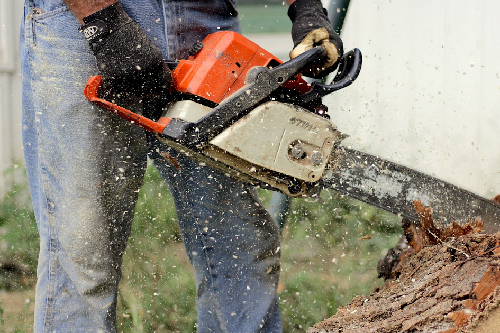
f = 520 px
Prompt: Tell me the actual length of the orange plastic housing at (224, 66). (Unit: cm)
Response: 22.6

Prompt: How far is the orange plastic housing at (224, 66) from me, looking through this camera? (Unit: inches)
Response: 37.0

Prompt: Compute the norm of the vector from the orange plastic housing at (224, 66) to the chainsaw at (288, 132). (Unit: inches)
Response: 6.5

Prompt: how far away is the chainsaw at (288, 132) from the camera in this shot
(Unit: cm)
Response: 93.9

